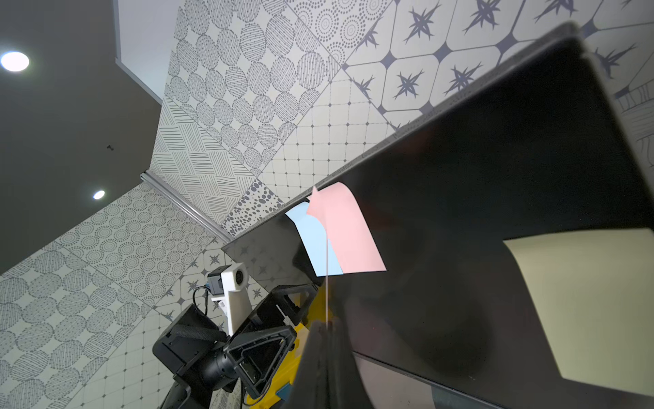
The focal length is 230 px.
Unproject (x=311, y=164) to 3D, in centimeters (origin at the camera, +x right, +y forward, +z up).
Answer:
(-3.3, 62.1, 9.0)

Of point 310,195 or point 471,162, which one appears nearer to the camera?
point 471,162

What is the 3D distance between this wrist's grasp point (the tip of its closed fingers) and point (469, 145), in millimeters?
105

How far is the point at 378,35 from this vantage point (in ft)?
1.318

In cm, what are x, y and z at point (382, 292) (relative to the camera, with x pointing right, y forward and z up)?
(6.6, 25.8, -9.8)

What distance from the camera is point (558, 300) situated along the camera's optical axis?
12.5cm

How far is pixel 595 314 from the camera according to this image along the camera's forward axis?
0.114 meters

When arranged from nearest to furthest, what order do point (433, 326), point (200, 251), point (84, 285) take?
point (433, 326), point (84, 285), point (200, 251)

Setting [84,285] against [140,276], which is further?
[140,276]

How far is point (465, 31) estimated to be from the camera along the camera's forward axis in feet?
1.183

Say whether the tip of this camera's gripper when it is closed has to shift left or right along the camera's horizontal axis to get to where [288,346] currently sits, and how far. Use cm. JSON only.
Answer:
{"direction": "left", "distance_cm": 4.6}

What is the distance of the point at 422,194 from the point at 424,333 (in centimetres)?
20.1

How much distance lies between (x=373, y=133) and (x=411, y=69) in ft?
0.438

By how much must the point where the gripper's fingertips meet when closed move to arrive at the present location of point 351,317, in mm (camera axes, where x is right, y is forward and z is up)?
(43, 271, -124)

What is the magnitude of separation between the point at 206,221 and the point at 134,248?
0.249 meters

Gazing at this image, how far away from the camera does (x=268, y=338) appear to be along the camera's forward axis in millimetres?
288

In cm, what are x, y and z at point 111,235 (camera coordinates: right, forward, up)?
(-72.3, 77.5, -11.2)

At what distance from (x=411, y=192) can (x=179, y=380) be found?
0.410 metres

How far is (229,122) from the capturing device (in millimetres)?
635

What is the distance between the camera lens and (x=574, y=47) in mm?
76

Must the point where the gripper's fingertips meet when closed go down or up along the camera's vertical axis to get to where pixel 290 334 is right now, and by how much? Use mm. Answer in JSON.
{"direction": "down", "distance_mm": 110}

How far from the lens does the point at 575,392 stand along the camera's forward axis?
0.191 meters

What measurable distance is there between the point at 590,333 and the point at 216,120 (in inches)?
29.14

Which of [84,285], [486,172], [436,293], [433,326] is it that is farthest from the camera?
[84,285]

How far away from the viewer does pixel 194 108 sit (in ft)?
2.128

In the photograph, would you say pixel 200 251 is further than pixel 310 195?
Yes

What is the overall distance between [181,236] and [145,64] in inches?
22.60
